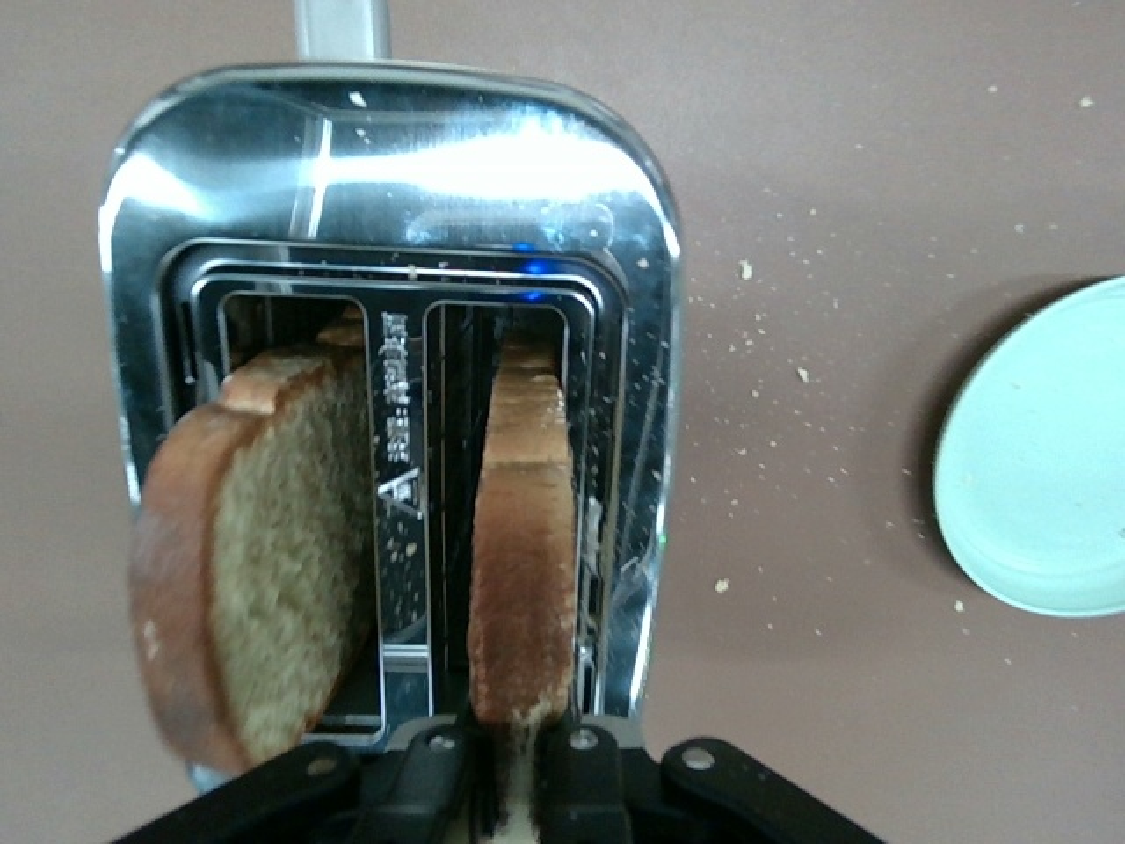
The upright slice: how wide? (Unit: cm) 1.7
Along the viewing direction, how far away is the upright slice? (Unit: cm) 11.3
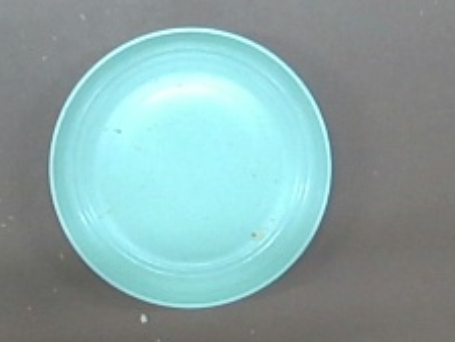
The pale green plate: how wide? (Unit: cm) 19.9
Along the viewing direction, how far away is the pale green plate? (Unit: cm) 56.9
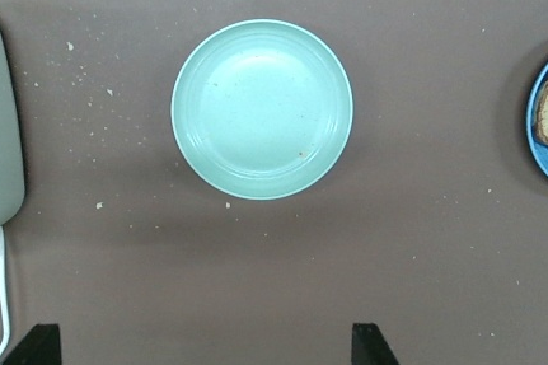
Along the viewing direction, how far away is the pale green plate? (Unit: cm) 55.5
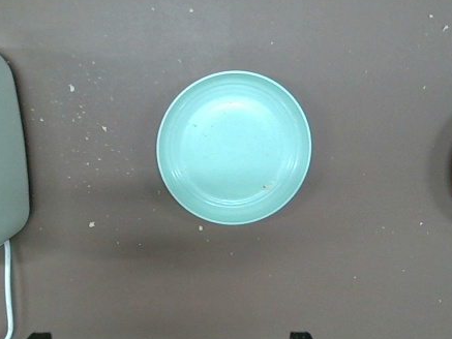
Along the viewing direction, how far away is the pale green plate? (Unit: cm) 53.1
